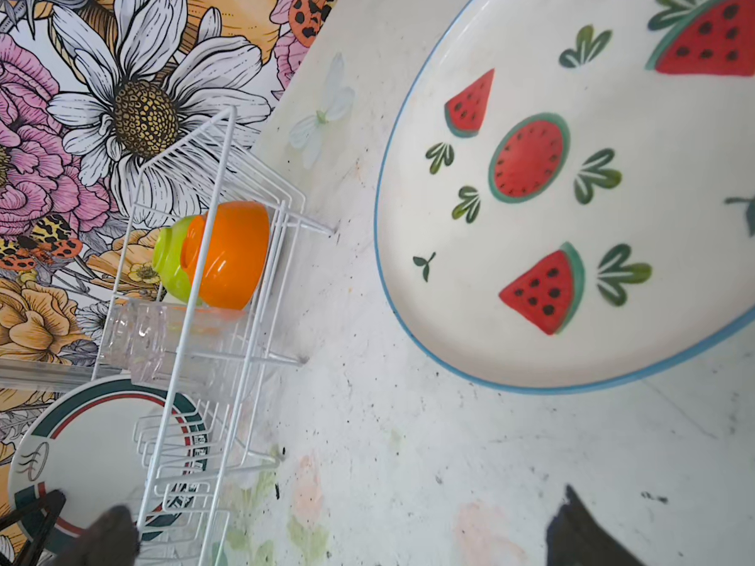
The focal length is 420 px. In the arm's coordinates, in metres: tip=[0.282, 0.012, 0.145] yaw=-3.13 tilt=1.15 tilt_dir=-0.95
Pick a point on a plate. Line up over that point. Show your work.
Plate: pixel (661, 104)
Going straight down, the gripper lands at: (602, 498)
Gap right in the picture ≈ 0.062 m
Gap up in the picture ≈ 0.128 m
Picture right, in the arm's axes = (cos(yaw), sin(yaw)) = (cos(-3.13), sin(-3.13)) = (-1.000, -0.012)
Picture up, in the arm's axes = (-sin(yaw), cos(yaw)) = (0.012, -1.000)
Move = gap right * picture right + gap up * picture up = 0.062 * (-1.000, -0.012) + 0.128 * (0.012, -1.000) = (-0.060, -0.129) m
Target = tip + move = (0.282, 0.012) + (-0.060, -0.129) = (0.222, -0.117) m
Distance to move = sqrt((-0.060)^2 + (-0.129)^2) = 0.142 m
Lined up before moving (within 0.02 m)? 0.142 >= 0.02, so no
